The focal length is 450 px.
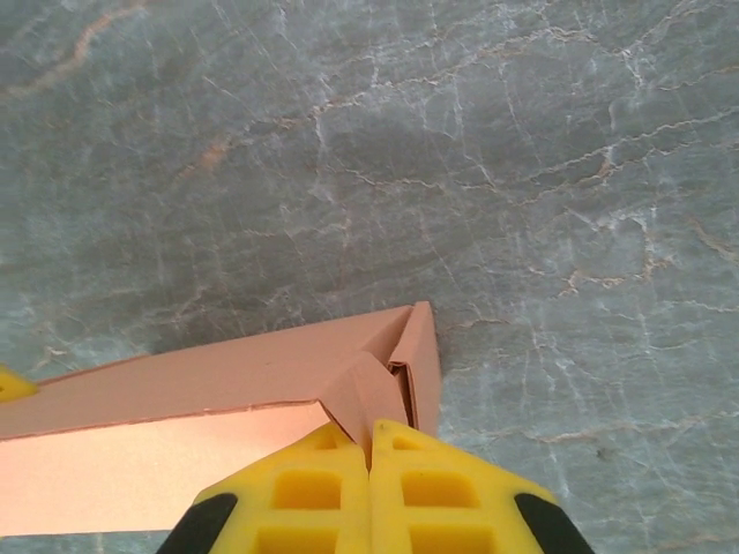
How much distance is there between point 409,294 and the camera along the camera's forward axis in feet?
0.713

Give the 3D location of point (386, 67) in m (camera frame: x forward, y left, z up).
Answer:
(0.224, -0.006, 0.102)

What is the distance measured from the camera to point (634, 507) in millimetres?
192

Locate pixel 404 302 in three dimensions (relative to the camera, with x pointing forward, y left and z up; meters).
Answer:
(0.218, -0.015, -0.014)

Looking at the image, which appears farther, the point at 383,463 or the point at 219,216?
the point at 219,216

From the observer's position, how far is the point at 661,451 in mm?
191

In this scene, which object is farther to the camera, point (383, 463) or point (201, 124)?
point (201, 124)

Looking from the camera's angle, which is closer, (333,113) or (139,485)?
(139,485)

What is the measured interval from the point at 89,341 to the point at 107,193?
8.6 cm

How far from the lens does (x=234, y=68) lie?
0.242 metres

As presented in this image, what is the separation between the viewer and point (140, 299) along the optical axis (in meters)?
0.251

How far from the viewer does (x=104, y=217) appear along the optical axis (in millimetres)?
258

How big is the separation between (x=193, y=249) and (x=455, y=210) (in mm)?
141

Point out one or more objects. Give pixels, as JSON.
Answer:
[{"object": "box", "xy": [231, 387]}]

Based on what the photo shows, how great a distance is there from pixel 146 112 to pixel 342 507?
26.1cm

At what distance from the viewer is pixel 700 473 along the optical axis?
0.187 metres

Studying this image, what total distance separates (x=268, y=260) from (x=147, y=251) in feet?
0.243

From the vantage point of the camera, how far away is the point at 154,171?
9.90 inches
